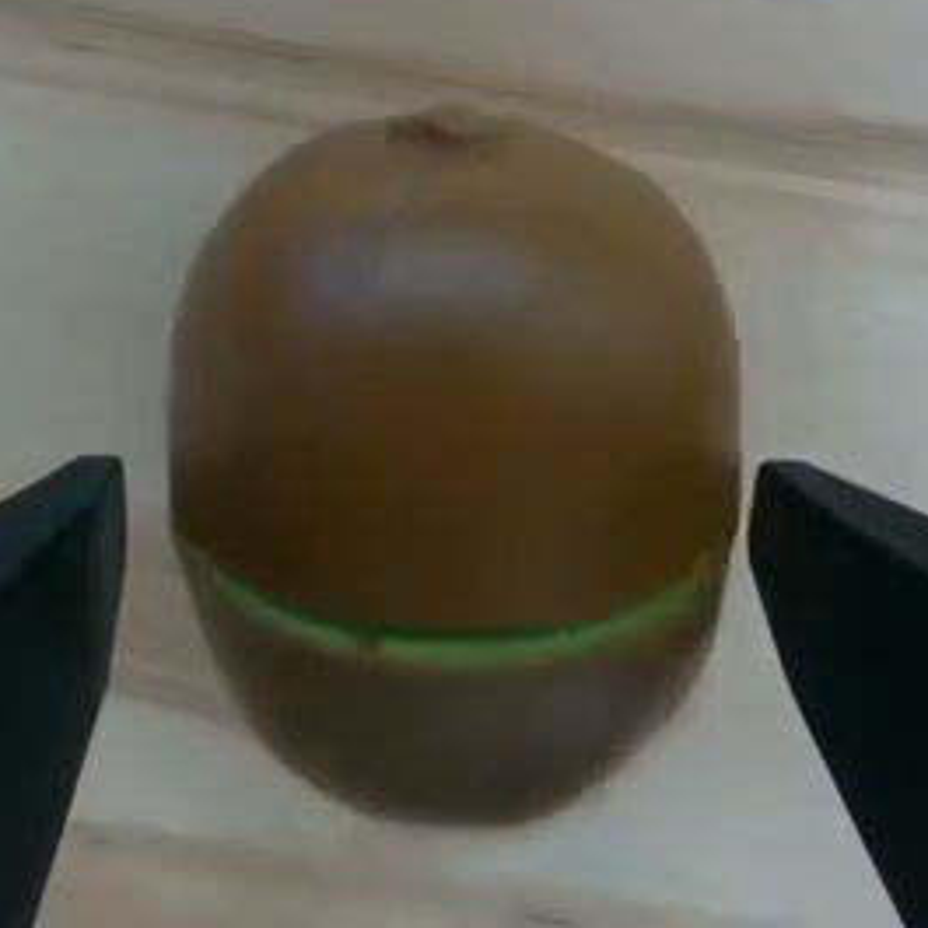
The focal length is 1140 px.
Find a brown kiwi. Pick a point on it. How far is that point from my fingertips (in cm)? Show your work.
Where the fingertips would meet: pixel (444, 508), depth ≈ 11.0 cm
Brown kiwi: pixel (456, 456), depth ≈ 10.1 cm
Forward = object depth - fingertip depth = 10.1 - 11.0 = -0.9 cm
Right of the fingertips ≈ 0.0 cm
Down from the fingertips ≈ -0.6 cm
Distance = √(forward² + right² + down²) = √((-0.9)² + 0.0² + (-0.6)²) = 1.1 cm
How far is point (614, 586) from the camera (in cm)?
10.5
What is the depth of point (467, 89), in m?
0.15
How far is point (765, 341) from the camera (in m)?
0.16
